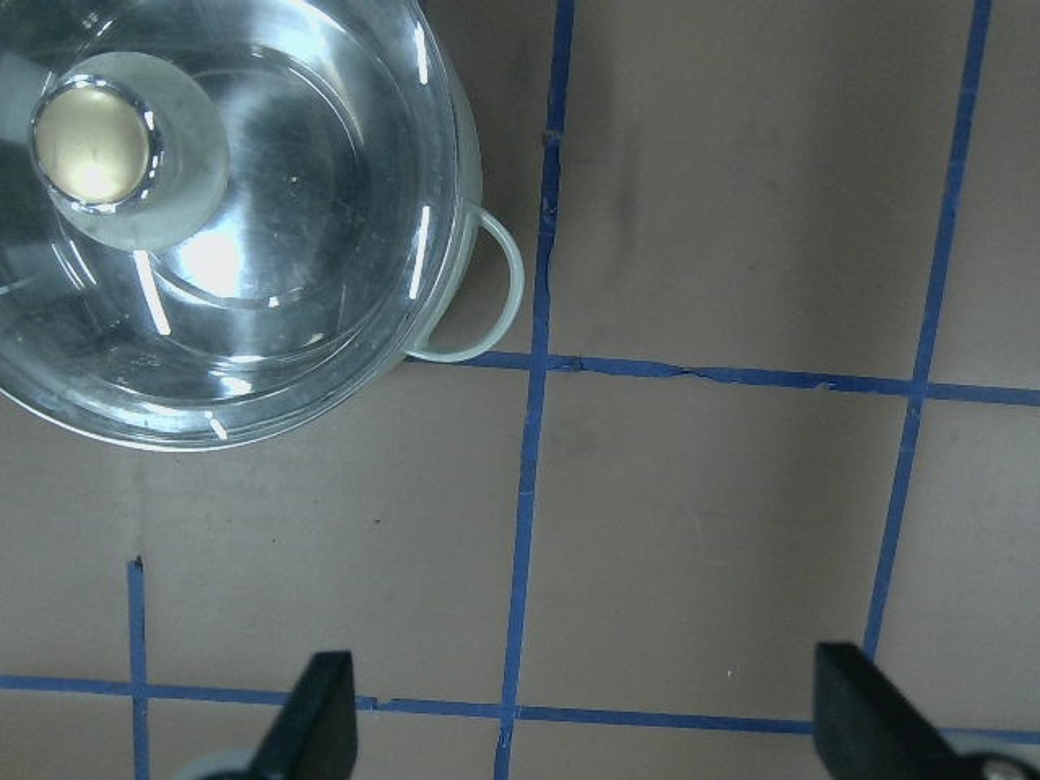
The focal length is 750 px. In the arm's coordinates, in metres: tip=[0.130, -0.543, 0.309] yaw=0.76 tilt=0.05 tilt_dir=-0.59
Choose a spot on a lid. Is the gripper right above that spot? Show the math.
Lid: pixel (171, 112)
Where the gripper would land: (539, 416)
Gap right in the picture ≈ -0.133 m
Gap up in the picture ≈ 0.143 m
Picture right, in the arm's axes = (cos(yaw), sin(yaw)) = (cos(0.76), sin(0.76)) = (0.725, 0.689)
Picture up, in the arm's axes = (-sin(yaw), cos(yaw)) = (-0.689, 0.725)
Move = gap right × picture right + gap up × picture up = -0.133 × (0.725, 0.689) + 0.143 × (-0.689, 0.725) = (-0.195, 0.012) m
Goal = tip + move = (0.130, -0.543) + (-0.195, 0.012) = (-0.065, -0.531) m
Distance to move = √((-0.195)² + 0.012²) = 0.195 m
Lined up (within 0.02 m)? 0.195 ≥ 0.02, so no
